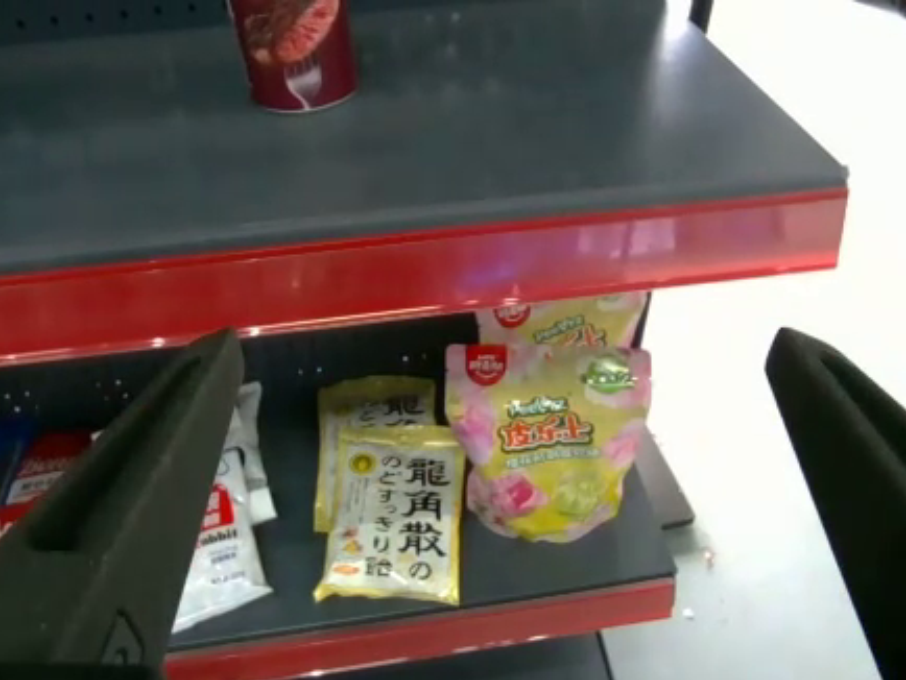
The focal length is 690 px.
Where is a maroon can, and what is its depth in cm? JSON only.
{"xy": [310, 42], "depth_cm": 37.0}
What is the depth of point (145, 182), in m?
0.34
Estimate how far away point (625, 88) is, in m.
0.41
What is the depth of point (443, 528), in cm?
66.9
